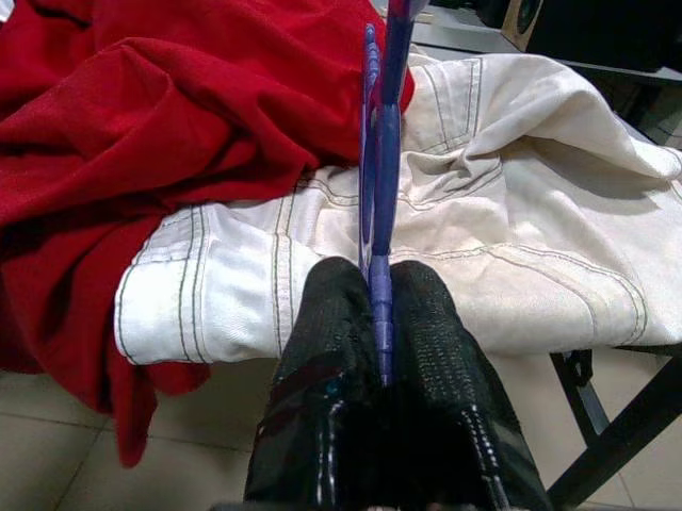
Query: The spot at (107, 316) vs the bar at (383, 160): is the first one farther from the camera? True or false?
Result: true
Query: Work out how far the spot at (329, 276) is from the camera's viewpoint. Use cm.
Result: 8.3 centimeters
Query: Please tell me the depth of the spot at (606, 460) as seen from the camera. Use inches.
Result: 17.4 inches
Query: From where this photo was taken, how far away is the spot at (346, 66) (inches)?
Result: 10.7 inches
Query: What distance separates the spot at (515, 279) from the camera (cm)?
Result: 23.3 centimeters
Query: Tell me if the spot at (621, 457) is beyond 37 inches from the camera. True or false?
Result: false
